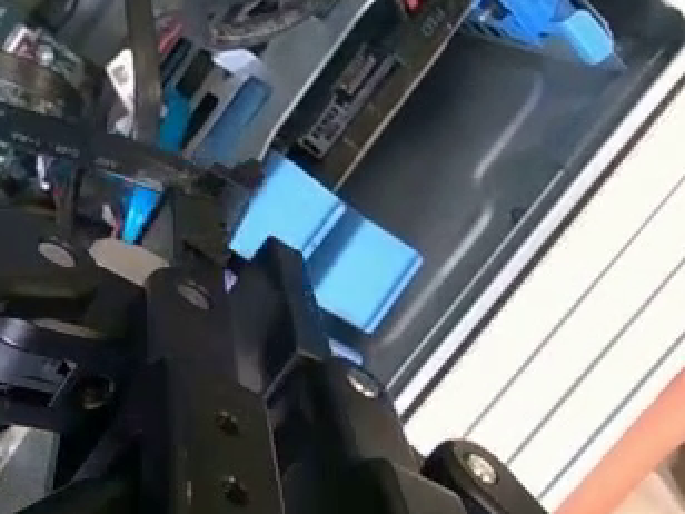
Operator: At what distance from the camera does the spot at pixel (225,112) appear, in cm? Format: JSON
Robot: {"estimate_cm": 25.3}
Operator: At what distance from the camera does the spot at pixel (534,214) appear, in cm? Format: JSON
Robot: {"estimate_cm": 24.5}
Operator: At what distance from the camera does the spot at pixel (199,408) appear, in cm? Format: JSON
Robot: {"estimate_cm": 9.1}
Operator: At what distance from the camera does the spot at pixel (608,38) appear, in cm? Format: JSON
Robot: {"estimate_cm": 23.3}
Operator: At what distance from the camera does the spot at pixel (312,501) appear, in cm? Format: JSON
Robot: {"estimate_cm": 10.7}
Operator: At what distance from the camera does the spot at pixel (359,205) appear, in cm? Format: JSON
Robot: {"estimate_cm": 30.5}
